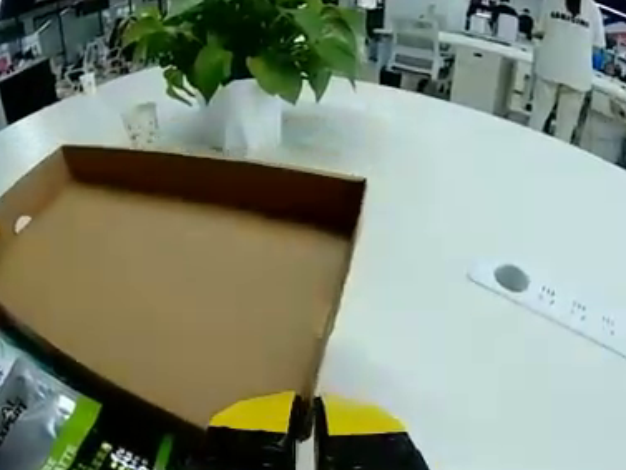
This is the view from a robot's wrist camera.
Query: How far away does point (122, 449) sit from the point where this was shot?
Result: 14.3 cm
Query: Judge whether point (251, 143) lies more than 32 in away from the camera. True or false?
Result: false
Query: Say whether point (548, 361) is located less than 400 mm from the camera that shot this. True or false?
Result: true
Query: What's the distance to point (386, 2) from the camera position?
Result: 426.6 cm
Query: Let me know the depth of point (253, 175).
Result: 22.6 cm
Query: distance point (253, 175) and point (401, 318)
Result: 17.6 cm
